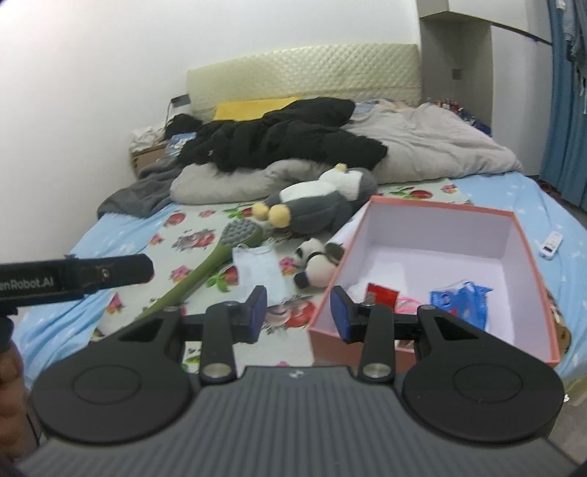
Comparing how far the point at (107, 272) and the orange box at pixel (422, 234) are from the camera, the farther is the orange box at pixel (422, 234).
Of the point at (494, 330) and the point at (223, 137), the shallower in depth is the point at (494, 330).
Seen from the camera, the point at (99, 244) lies at a depth of 0.74m.
The depth of the point at (466, 203) is 0.67m.
From the lens, the point at (145, 101) is about 1.73m away.
From the viewpoint of this photo, the point at (170, 199) is 0.92m away.
